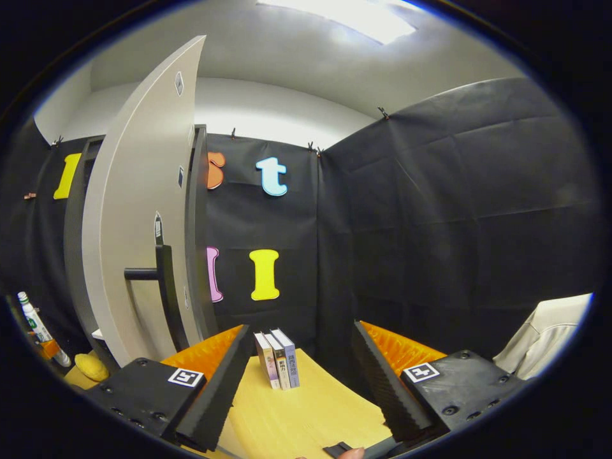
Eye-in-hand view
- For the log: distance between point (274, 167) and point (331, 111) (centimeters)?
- approx. 102.2 cm
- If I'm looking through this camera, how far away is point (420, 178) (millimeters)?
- approx. 675 mm
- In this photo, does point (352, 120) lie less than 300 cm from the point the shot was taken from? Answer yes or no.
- yes
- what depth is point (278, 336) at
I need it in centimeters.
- approx. 58.8 cm
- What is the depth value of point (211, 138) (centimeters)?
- approx. 93.2 cm
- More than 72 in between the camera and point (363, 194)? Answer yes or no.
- no
